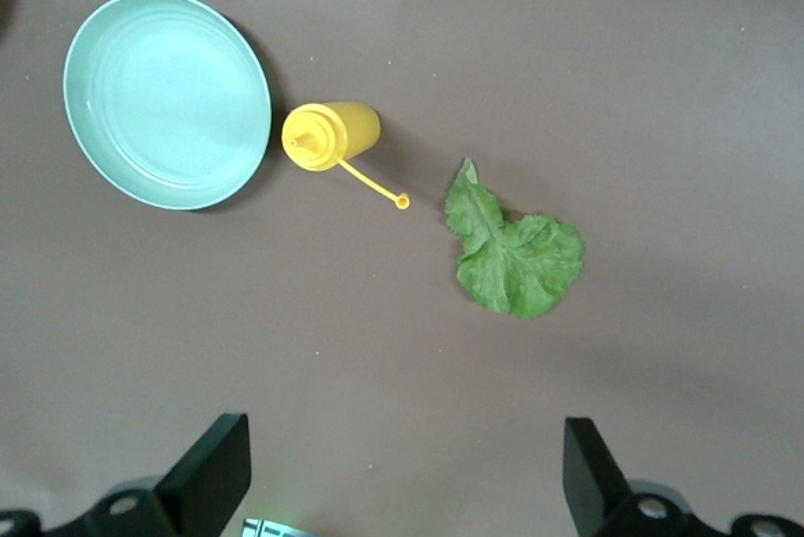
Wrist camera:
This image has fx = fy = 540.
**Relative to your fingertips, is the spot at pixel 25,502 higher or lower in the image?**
The spot at pixel 25,502 is lower in the image.

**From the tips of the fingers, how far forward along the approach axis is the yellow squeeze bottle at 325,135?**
That'd be 9 in.

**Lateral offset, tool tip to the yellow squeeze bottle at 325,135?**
3 in to the left, more or less.

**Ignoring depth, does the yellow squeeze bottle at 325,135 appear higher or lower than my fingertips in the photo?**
In the photo, the yellow squeeze bottle at 325,135 appears higher than the fingertips.

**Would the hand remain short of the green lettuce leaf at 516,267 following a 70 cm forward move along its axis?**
No

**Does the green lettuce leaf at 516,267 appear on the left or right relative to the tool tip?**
Right, judging by the image.

